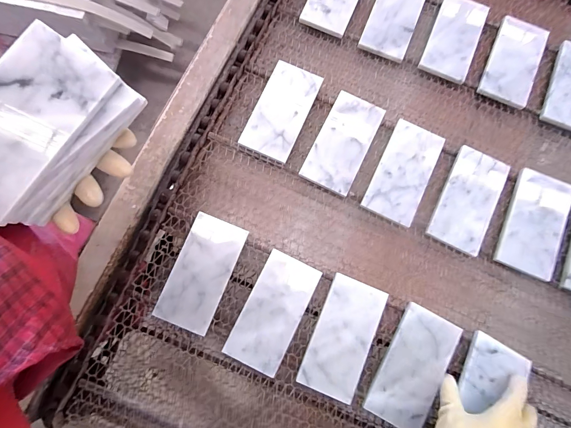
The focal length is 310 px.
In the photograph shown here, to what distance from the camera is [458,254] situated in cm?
48.9

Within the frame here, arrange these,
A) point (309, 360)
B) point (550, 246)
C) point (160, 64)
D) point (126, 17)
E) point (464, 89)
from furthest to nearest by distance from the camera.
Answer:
point (160, 64), point (126, 17), point (464, 89), point (550, 246), point (309, 360)

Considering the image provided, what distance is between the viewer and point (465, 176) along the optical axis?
0.48 meters

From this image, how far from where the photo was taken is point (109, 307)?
443 millimetres

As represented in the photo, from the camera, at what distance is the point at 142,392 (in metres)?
0.49

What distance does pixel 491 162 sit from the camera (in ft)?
1.61

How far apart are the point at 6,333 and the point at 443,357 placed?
47.6 cm

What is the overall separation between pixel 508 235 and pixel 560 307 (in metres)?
0.13

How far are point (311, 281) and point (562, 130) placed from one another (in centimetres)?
50.4

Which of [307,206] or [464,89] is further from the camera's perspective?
[464,89]

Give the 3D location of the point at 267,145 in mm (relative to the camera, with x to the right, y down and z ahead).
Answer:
(-27, -105, 477)

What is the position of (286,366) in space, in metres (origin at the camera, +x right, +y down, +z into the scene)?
(0.002, 0.214, 0.435)

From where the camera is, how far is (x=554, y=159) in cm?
52.1

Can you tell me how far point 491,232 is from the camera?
0.49 metres

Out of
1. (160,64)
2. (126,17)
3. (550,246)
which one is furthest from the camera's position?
(160,64)

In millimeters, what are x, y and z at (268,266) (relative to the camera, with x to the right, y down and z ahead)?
(-24, 74, 445)

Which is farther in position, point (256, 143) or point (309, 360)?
point (256, 143)

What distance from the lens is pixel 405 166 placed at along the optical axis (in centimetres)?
48.0

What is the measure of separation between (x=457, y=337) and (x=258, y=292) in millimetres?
286

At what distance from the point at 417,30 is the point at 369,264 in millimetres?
422

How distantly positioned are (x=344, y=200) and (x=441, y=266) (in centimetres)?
18.2

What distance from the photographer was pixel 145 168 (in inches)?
18.51
